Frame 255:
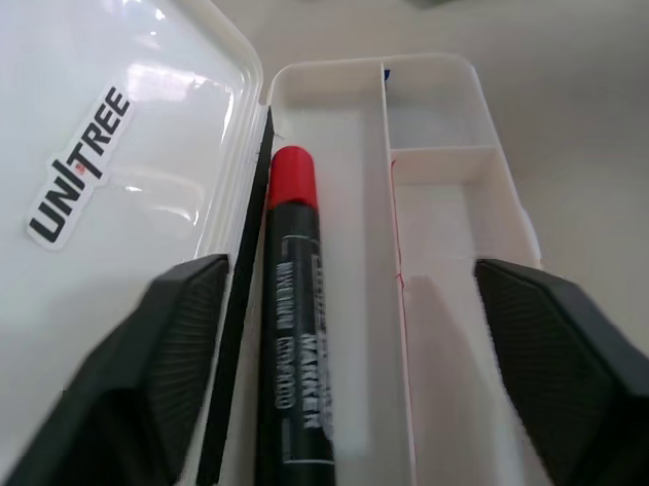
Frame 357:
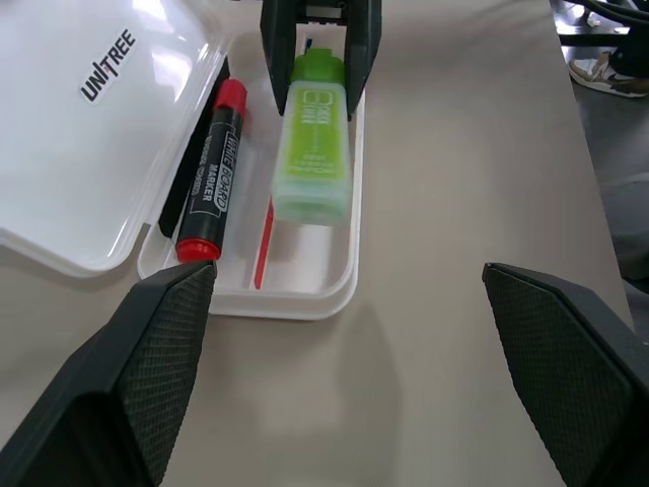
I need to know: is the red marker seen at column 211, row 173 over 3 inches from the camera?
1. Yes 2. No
1. Yes

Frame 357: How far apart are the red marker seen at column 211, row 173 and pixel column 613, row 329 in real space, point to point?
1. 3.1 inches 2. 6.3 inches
2. 6.3 inches

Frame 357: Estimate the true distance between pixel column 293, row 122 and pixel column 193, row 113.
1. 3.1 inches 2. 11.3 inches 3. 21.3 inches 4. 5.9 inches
1. 3.1 inches

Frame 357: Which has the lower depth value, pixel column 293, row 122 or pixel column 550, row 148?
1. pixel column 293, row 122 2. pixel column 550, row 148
1. pixel column 293, row 122

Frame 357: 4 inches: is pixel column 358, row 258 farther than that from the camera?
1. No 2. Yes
2. Yes

